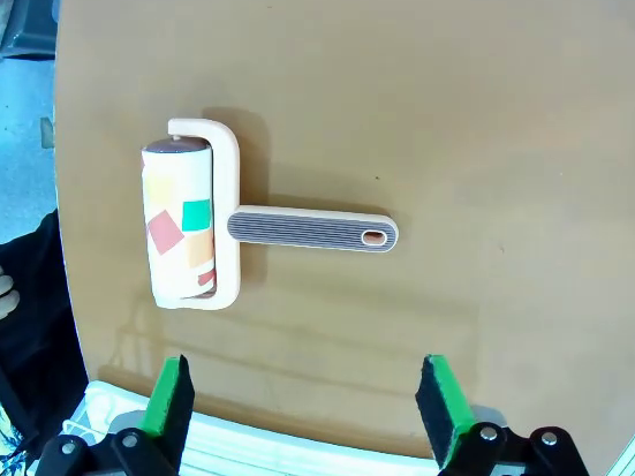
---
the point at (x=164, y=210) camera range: 239 millimeters
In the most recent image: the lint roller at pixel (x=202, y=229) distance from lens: 253 millimeters
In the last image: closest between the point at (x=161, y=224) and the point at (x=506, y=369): the point at (x=161, y=224)
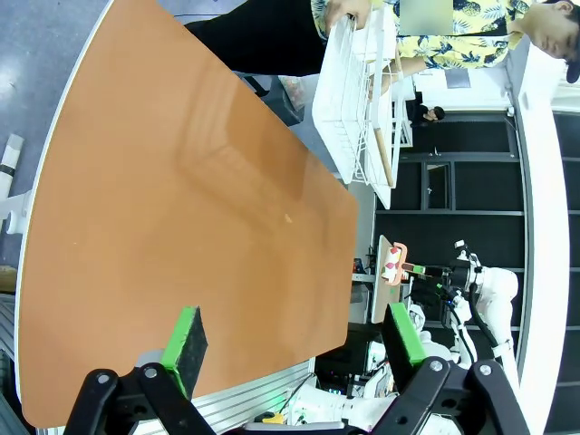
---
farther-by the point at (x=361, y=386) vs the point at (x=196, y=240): 1339 millimeters
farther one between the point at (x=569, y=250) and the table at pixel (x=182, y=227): the point at (x=569, y=250)
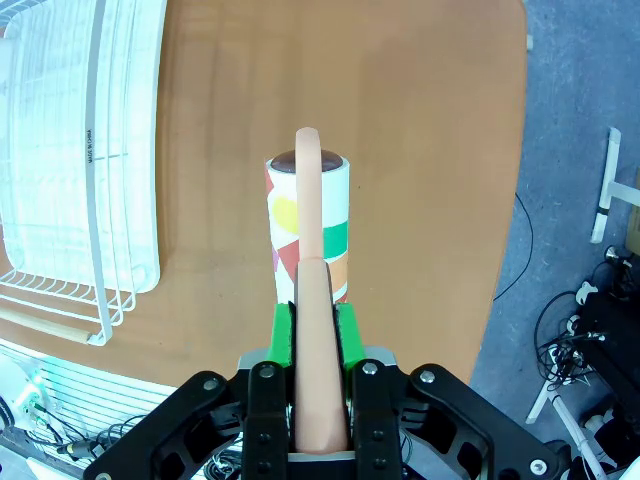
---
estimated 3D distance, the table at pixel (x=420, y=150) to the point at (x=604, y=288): 1349 millimeters
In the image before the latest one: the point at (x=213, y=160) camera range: 544 millimeters
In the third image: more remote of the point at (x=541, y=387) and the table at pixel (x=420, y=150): the point at (x=541, y=387)
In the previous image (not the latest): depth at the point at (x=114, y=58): 351 millimeters
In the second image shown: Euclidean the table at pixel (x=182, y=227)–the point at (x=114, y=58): 268 millimeters
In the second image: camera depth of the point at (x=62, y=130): 298 millimeters
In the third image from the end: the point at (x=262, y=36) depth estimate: 254 millimeters
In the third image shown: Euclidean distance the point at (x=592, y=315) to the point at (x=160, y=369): 1482 millimeters
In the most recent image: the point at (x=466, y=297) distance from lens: 435 millimeters
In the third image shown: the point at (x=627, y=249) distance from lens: 1125 millimeters
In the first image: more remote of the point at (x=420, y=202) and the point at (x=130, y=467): the point at (x=420, y=202)
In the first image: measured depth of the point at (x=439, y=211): 271 millimeters
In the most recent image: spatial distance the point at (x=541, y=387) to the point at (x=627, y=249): 708 millimeters
